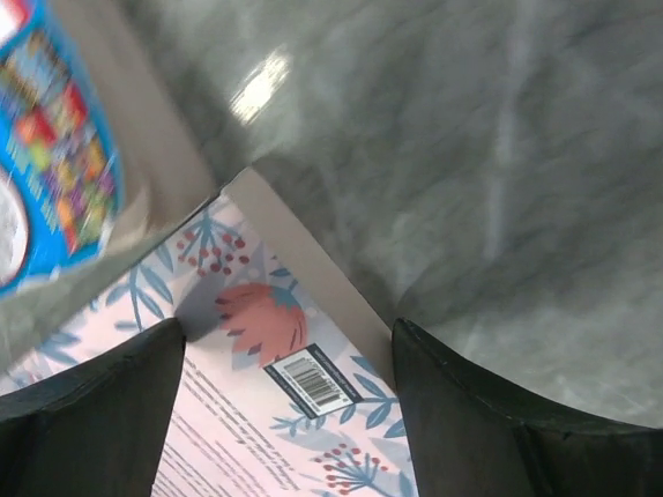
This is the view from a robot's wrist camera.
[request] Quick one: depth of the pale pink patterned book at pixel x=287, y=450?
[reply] 16.7cm
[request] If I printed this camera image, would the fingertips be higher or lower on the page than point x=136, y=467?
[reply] higher
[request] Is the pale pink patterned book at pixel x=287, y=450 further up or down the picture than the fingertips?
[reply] down
